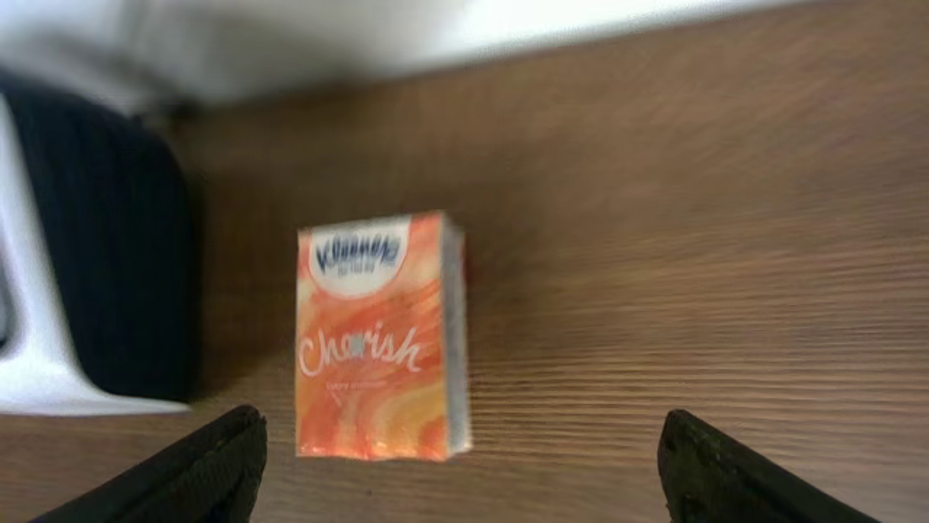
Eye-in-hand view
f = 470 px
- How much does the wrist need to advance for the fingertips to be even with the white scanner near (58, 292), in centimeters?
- 5 cm
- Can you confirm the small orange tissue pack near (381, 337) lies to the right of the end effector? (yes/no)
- No
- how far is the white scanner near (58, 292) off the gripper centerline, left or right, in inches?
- 5 in to the left
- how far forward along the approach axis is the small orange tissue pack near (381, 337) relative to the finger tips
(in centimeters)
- 4 cm
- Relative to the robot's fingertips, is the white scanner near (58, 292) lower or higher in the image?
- Higher
